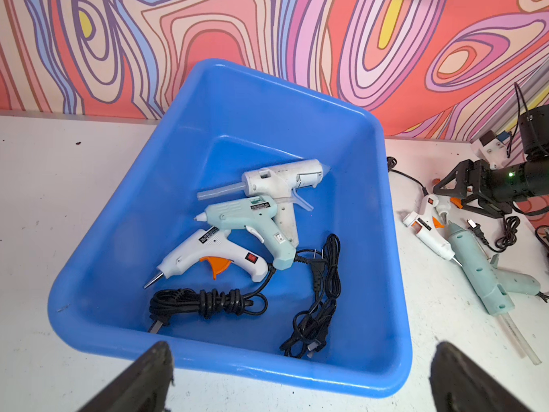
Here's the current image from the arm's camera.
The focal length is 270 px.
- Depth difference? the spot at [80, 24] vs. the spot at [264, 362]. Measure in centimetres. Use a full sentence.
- The difference in camera distance, the spot at [80, 24] minus the spot at [264, 362], is 19.2 centimeters.
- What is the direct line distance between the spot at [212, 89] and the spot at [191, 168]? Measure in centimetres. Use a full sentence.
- The distance from the spot at [212, 89] to the spot at [191, 168] is 12.6 centimeters.
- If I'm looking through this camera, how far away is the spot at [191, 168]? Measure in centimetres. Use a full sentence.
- The depth of the spot at [191, 168] is 42.7 centimeters.
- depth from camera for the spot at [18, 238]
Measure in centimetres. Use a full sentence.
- In camera coordinates, the spot at [18, 238] has a depth of 35.6 centimeters.
